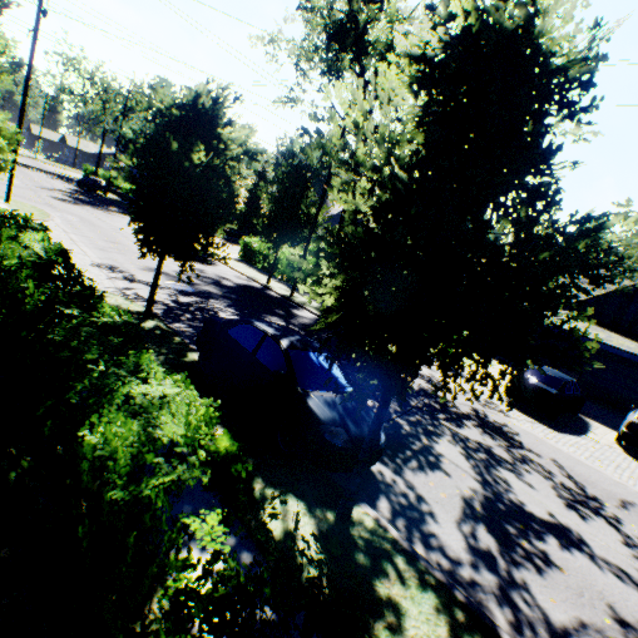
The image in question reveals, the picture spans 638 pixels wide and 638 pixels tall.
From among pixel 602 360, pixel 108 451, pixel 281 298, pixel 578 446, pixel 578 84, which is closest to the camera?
pixel 108 451

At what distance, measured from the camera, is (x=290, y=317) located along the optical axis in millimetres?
17597

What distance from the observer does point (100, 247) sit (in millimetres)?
18799

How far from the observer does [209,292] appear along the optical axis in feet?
56.3

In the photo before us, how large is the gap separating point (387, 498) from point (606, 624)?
132 inches

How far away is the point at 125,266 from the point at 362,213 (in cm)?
1466

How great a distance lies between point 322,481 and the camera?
6.54 meters

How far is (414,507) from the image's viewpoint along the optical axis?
688 centimetres

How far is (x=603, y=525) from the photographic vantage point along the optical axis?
836 cm

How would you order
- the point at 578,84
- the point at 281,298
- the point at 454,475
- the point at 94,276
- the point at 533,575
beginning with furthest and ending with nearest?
the point at 281,298
the point at 94,276
the point at 454,475
the point at 533,575
the point at 578,84

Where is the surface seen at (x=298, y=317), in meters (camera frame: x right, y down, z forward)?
(-0.91, -0.06, 18.19)

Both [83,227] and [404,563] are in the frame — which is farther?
[83,227]

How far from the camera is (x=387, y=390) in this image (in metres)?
5.45

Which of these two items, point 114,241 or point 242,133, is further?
point 114,241

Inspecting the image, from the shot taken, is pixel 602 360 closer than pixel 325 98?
No

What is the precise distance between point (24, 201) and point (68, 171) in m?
59.0

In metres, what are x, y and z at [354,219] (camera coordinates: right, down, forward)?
(0.44, -1.25, 5.03)

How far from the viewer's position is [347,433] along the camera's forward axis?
21.7 feet

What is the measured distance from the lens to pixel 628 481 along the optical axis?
1132 cm

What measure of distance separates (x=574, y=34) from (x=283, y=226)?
62.9 feet

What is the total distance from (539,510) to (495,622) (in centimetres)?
381

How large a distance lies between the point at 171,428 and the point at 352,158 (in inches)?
135

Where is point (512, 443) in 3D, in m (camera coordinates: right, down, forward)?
(5.50, 3.53, 11.37)
